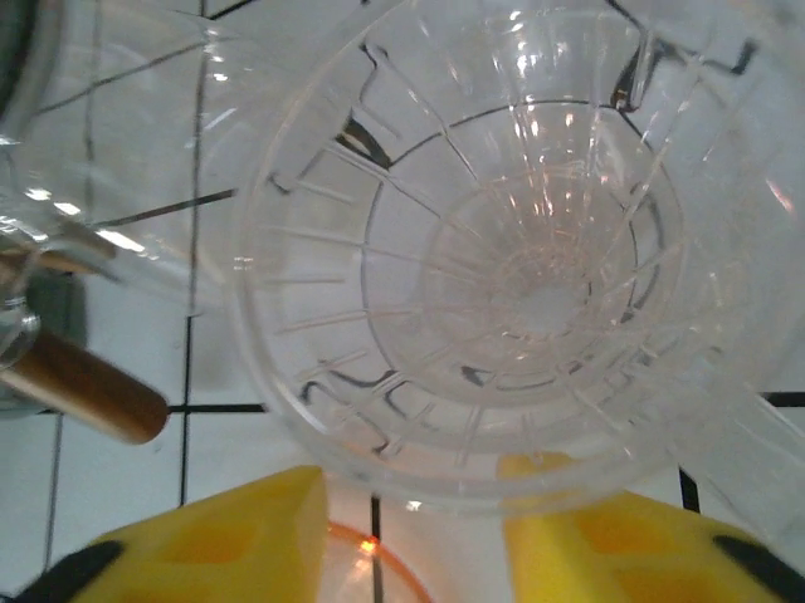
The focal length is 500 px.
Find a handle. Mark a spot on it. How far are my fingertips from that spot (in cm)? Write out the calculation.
Where the fingertips would meet: pixel (413, 489), depth ~ 9.3 cm
Handle: pixel (57, 373), depth ~ 15.3 cm
Forward = object depth - fingertip depth = 15.3 - 9.3 = 6.0 cm
Right of the fingertips ~ -10.9 cm
Down from the fingertips ~ -1.4 cm
Straight-line distance = sqrt(forward**2 + right**2 + down**2) = sqrt(6.0**2 + (-10.9)**2 + (-1.4)**2) = 12.5 cm
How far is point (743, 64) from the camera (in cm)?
13.8
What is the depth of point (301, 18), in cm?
22.9
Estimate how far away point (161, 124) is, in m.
0.265
